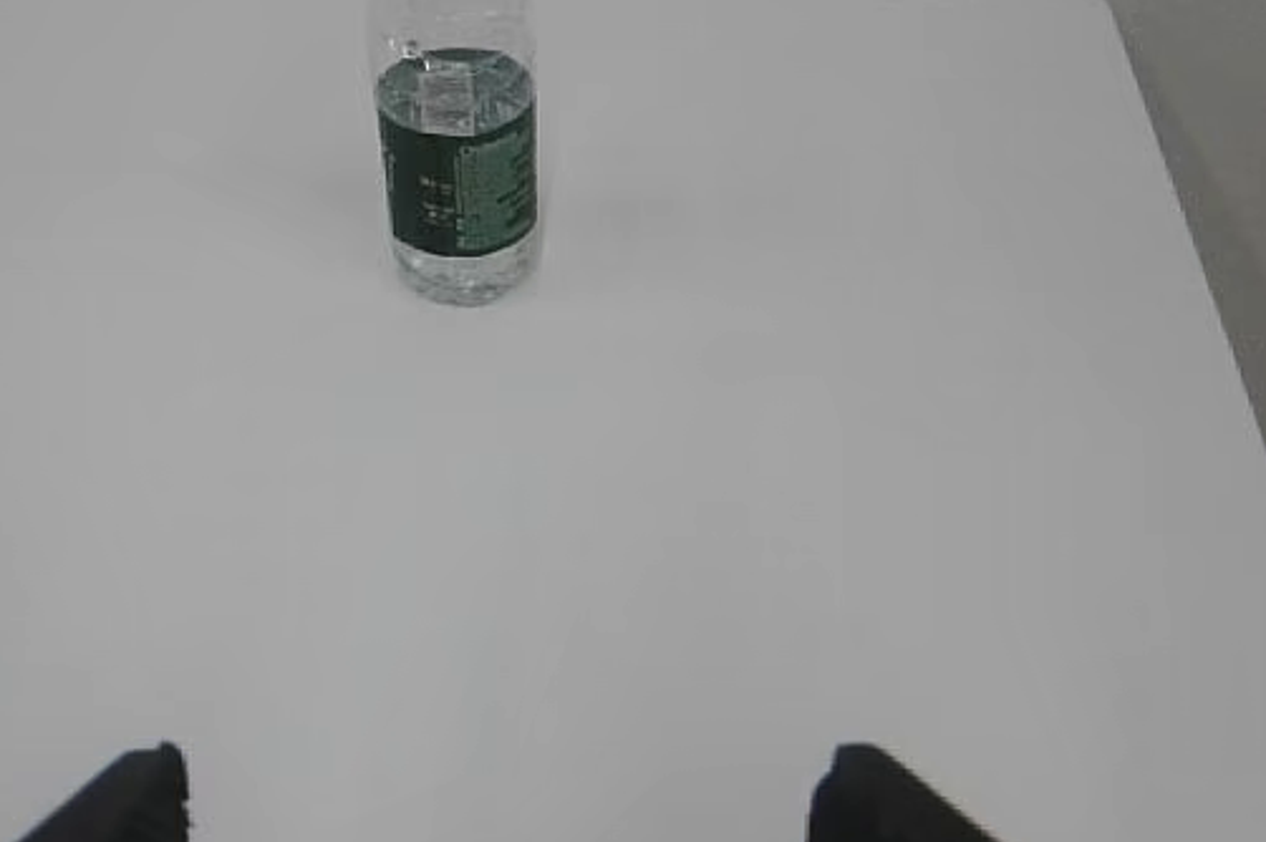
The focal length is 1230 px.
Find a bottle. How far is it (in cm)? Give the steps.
Pixel: (455, 157)
Endpoints: (379, 141), (538, 131)
Span in the image = sqrt((538 - 379)^2 + (141 - 131)^2) = 159 px
Physical span ≈ 6.0 cm
Depth = focal length * physical span / span in the image = 1230 * 6.0 / 159 = 46.4 cm
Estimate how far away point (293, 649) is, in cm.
39.9
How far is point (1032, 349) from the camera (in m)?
0.481
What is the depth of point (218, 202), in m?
0.542
